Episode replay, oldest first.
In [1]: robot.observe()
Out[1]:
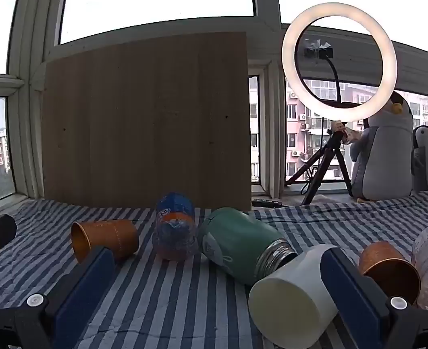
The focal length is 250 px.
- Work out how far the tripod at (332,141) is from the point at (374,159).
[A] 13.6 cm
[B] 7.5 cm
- A
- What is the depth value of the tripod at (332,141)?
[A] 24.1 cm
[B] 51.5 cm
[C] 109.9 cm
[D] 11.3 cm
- B
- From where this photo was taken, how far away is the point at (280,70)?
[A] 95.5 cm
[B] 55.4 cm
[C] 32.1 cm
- B
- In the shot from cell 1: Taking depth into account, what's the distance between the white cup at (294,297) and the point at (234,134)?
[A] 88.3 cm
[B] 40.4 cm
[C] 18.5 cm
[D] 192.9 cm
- B
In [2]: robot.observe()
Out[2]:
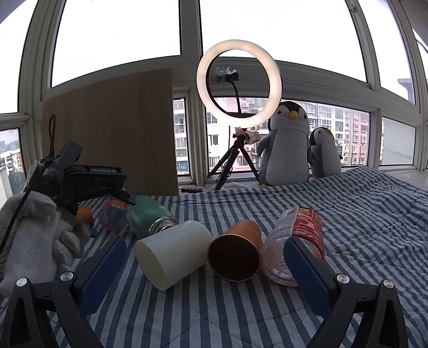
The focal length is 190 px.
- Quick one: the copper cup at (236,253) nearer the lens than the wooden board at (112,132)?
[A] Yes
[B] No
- A
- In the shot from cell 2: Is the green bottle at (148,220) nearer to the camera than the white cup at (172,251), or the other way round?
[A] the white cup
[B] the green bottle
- A
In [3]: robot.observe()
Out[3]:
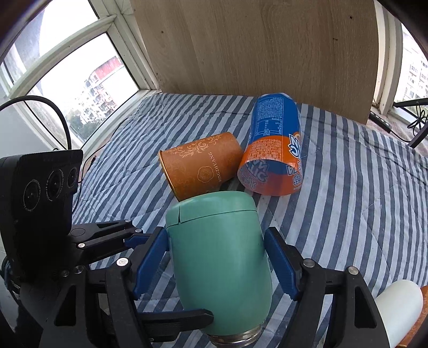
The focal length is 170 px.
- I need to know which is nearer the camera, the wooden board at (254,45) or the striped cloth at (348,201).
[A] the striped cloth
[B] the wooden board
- A
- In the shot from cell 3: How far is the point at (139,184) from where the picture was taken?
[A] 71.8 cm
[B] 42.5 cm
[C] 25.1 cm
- C
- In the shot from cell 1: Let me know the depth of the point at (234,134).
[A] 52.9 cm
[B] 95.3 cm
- A
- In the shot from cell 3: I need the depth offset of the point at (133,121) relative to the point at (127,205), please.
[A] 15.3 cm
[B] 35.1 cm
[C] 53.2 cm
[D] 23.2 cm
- A
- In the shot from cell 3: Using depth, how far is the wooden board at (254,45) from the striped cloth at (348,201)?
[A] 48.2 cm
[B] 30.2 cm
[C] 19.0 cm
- B
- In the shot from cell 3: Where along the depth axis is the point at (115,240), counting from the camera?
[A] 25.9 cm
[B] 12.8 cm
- B
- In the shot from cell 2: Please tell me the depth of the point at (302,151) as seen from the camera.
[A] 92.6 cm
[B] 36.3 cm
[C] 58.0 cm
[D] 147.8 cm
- C
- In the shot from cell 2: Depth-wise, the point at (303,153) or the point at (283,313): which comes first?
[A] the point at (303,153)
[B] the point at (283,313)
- B
